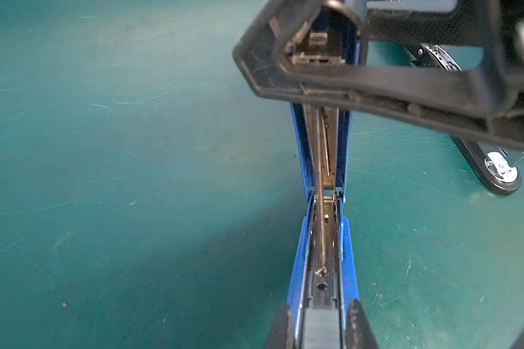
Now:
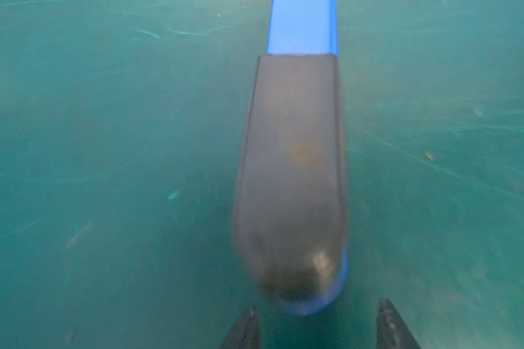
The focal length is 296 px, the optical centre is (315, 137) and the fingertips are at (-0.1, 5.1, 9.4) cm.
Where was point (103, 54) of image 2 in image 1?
[62, 122]
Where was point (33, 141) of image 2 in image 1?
[10, 187]
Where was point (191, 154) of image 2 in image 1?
[143, 176]
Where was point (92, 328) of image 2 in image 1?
[82, 296]
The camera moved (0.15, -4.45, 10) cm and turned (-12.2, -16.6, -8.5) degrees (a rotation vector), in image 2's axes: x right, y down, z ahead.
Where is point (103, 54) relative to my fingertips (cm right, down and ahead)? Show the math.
Same point in image 1: (62, 122)
Lens distortion: small
With the camera's turn undone = (62, 122) rotated by (12.2, 16.6, 8.5) degrees = (185, 38)
Parallax in x = 185 - 103 = 82 px
Pixels from centre = 185 - 315 = -130 px
Depth = (focal length * move right - pixels from centre * move ahead) / parallax = (296 * 0.15 - (-130) * 10) / 82 = (44.4 - (-1300)) / 82 = 1344.4 / 82 = 16.4 cm
Right of the camera ~ -11.8 cm
Down from the camera ~ -4.3 cm
Offset = (right, down, depth) - fingertips = (-11.8, -4.3, 16.4) - (-0.1, 5.1, 9.4) = (-11.7, -9.4, 7.0) cm
Would the fingertips close on that exact spot? no
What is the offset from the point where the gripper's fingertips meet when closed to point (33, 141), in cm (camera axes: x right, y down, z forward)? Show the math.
Same point in image 1: (10, 187)
Lens distortion: small
With the camera's turn undone = (10, 187) rotated by (12.2, 16.6, 8.5) degrees = (150, 89)
Parallax in x = 150 - 33 = 117 px
Pixels from centre = 150 - 315 = -165 px
Depth = (focal length * move right - pixels from centre * move ahead) / parallax = (296 * 0.15 - (-165) * 10) / 117 = (44.4 - (-1650)) / 117 = 1694.4 / 117 = 14.5 cm
Right of the camera = (x - centre x) * depth / focal length = (33 - 315) * 14.5 / 296 = -13.8 cm
Down from the camera = (y - centre y) * depth / focal length = (141 - 137) * 14.5 / 296 = 0.2 cm
Offset = (right, down, depth) - fingertips = (-13.8, 0.2, 14.5) - (-0.1, 5.1, 9.4) = (-13.7, -4.9, 5.1) cm
Would the fingertips close on that exact spot? no
